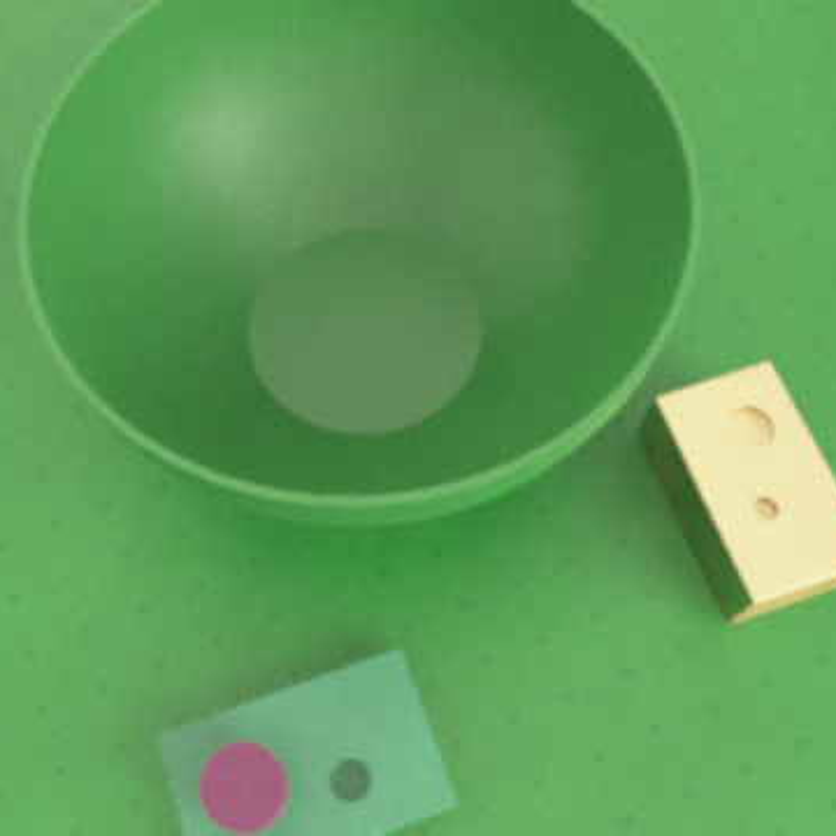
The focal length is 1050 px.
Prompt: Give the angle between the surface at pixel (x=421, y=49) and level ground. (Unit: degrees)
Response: 63 deg.

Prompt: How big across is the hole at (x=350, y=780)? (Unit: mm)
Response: 11 mm.

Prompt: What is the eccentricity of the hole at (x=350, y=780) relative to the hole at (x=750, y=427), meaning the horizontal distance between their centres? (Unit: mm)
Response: 146 mm.

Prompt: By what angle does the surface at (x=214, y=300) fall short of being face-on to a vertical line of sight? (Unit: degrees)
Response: 37 deg.

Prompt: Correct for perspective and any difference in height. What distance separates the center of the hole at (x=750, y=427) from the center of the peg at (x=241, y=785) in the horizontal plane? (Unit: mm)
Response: 169 mm.

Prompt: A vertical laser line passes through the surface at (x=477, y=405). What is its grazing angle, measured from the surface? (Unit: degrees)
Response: 53 deg.

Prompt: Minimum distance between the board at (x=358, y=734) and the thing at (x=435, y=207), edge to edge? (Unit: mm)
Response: 41 mm.

